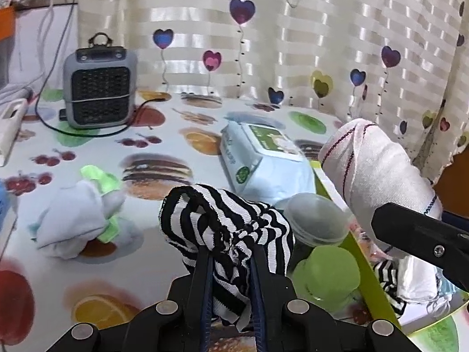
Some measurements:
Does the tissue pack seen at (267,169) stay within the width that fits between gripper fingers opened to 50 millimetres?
no

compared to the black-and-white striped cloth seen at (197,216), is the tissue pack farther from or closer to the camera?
farther

